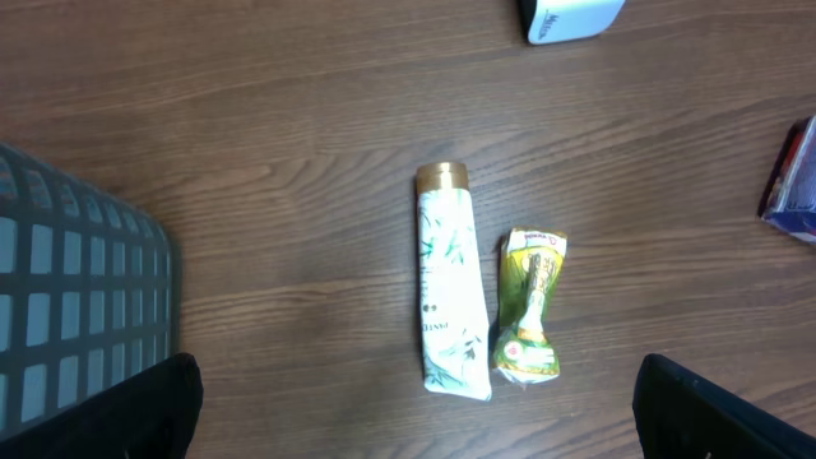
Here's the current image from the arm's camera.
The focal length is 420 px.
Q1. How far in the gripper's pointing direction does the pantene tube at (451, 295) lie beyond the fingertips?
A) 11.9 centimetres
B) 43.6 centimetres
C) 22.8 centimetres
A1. C)

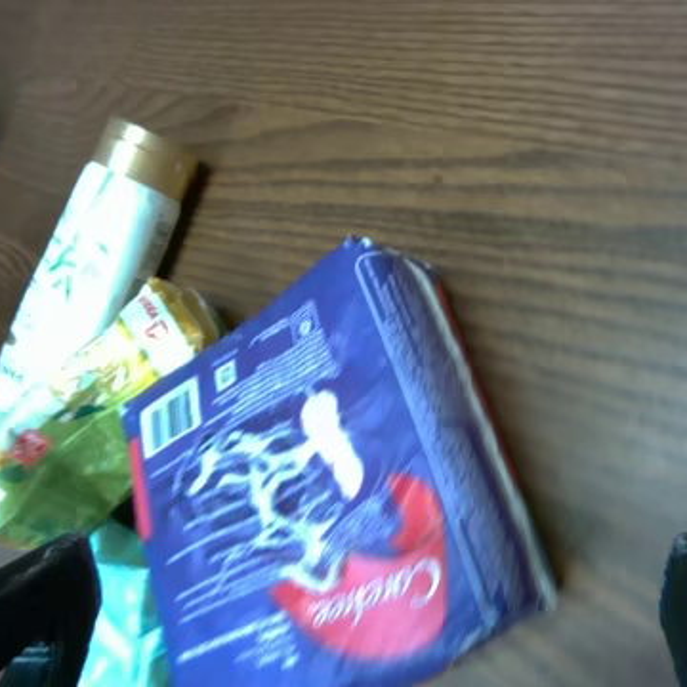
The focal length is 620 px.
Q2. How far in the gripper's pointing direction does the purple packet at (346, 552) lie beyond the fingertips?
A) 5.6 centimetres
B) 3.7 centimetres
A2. A)

